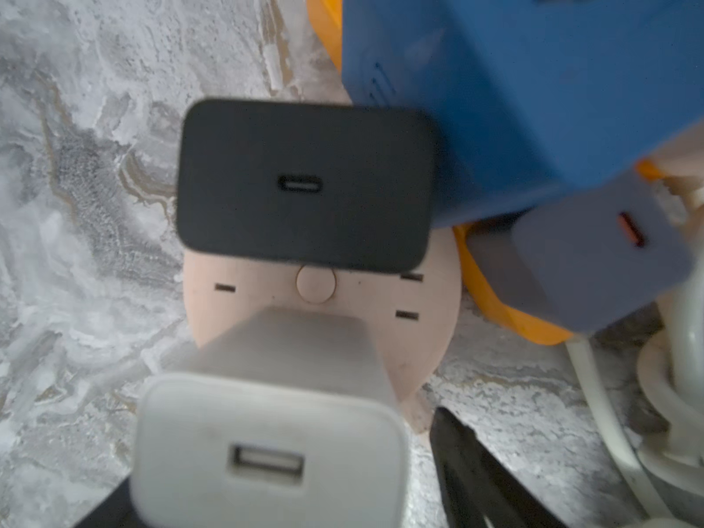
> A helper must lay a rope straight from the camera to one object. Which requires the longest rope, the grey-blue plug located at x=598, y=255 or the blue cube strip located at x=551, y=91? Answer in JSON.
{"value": "the grey-blue plug"}
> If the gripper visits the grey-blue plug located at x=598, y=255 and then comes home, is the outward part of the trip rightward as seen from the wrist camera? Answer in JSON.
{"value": "yes"}
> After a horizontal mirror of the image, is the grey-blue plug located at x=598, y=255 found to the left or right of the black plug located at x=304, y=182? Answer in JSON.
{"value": "left"}
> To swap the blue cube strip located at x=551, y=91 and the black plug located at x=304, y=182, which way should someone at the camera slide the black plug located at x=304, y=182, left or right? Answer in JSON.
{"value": "right"}
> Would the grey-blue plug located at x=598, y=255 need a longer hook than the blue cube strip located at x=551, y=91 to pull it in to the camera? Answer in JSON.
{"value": "yes"}
